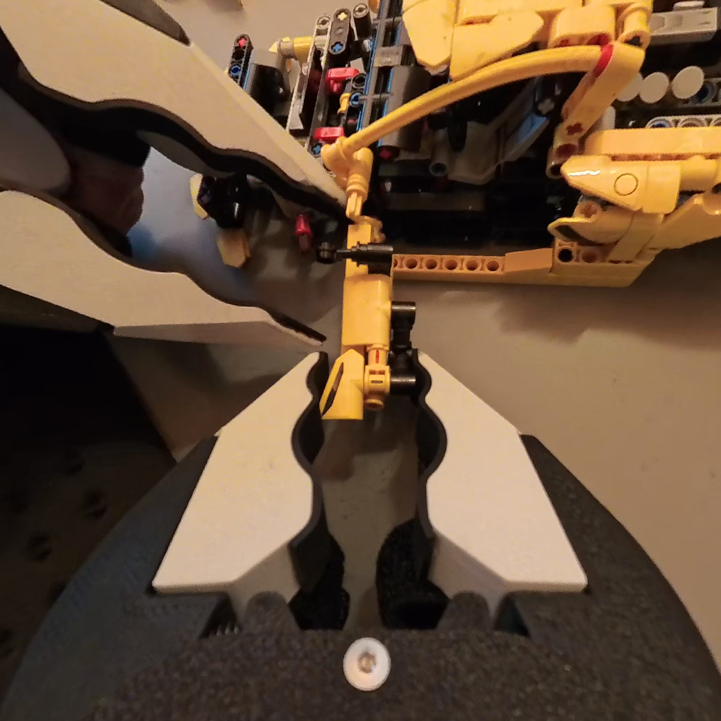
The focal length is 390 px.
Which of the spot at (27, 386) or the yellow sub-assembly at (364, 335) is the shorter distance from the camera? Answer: the yellow sub-assembly at (364, 335)
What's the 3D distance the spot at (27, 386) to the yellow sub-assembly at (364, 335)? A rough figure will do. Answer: 150 mm
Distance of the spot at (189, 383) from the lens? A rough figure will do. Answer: 177 mm
